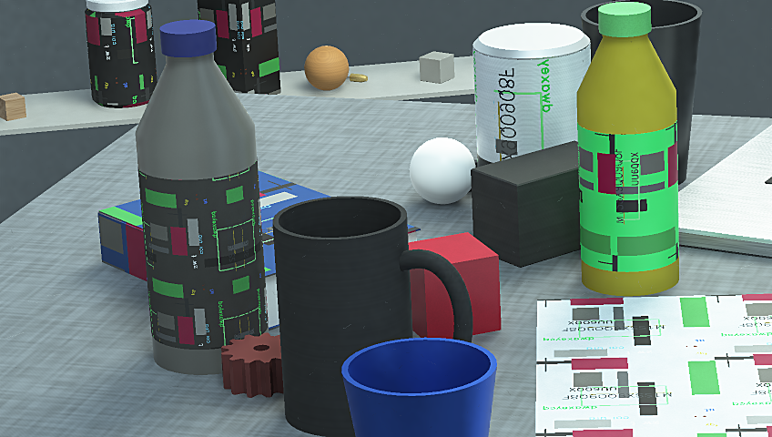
Give the depth of the block located at column 529, row 205 relative to the camera.
A. 1.6 meters
B. 0.5 meters
C. 0.3 meters
D. 0.9 meters
A. 1.6 meters
Estimate the real-world distance between the block located at column 529, row 205 and the mug located at column 346, row 298.
A. 0.6 meters
B. 0.4 meters
C. 0.3 meters
D. 0.2 meters
C. 0.3 meters
Which is the closer of the two, the ball located at column 441, row 170 or the gear located at column 253, row 366?
A. the ball
B. the gear
B. the gear
Give me the range from the camera to the mug located at column 346, row 298.
A. 1.4 meters
B. 2.2 meters
A. 1.4 meters
Work out how far the spot at column 395, row 265 is from the camera's viewpoint.
A. 2.4 meters
B. 4.3 meters
C. 1.4 meters
D. 7.5 meters
C. 1.4 meters
What is the distance between the camera and the spot at column 0, row 394?
A. 1.5 meters
B. 2.7 meters
A. 1.5 meters
What depth would a depth sensor at the camera report for the spot at column 198, row 196?
A. 3.0 meters
B. 1.5 meters
B. 1.5 meters
Depth estimate for the spot at column 118, row 208, please.
A. 7.0 meters
B. 3.4 meters
C. 1.7 meters
C. 1.7 meters
